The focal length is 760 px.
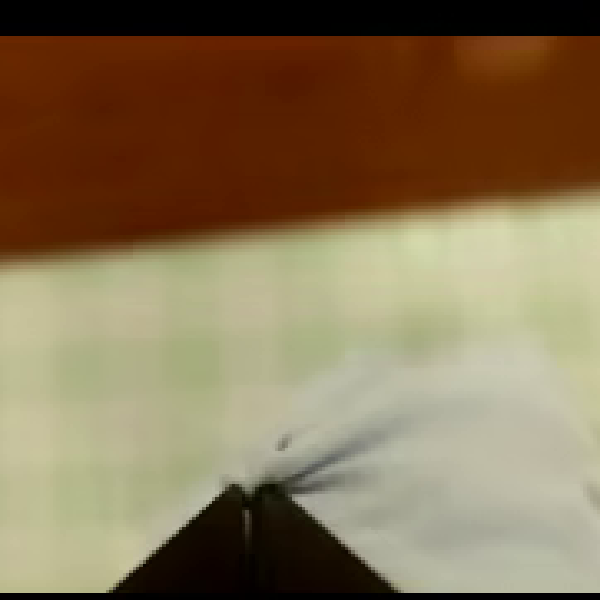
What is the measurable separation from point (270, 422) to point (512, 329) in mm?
163

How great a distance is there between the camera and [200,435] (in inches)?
18.80

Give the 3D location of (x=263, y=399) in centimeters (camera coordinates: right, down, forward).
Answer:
(-2.3, 6.3, 48.1)

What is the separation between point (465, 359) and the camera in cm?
48.4

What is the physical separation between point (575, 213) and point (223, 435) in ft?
0.887

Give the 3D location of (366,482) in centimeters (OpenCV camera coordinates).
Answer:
(4.1, 11.1, 46.2)

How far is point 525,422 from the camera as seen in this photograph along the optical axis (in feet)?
1.543

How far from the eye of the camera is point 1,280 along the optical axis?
0.513m

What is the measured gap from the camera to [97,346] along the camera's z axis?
49.6cm

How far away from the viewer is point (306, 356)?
1.602 feet

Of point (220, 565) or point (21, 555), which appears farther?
point (21, 555)

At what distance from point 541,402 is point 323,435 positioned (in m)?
0.135

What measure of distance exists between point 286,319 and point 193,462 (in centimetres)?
11.0

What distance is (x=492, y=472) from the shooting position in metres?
0.461

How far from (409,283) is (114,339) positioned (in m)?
0.197

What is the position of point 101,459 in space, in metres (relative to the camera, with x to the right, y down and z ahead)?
(-0.128, 0.103, 0.477)

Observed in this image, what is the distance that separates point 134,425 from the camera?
0.481 meters

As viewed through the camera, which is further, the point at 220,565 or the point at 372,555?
the point at 372,555

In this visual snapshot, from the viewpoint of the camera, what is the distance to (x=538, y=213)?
516mm

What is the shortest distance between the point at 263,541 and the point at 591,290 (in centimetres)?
38.5

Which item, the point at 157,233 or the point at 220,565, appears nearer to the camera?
the point at 220,565
